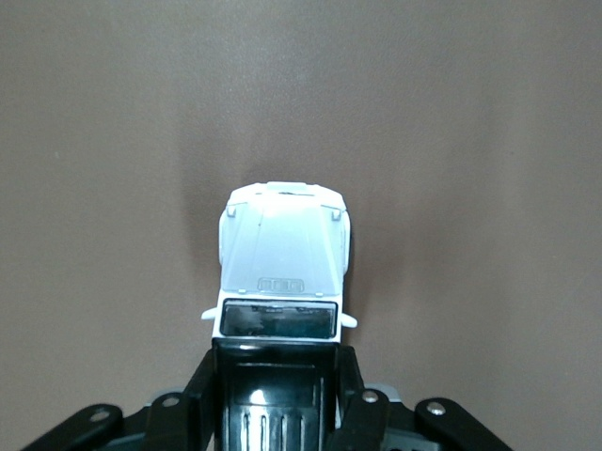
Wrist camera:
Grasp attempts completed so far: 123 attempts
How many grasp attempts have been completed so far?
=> A total of 123 attempts have been completed so far.
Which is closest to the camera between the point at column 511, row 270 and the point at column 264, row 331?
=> The point at column 264, row 331
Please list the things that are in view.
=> A white and black toy vehicle, a black gripper and a plain greyish-brown surface are in view.
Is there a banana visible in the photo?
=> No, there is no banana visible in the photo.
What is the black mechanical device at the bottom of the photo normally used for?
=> Gripping and holding objects.
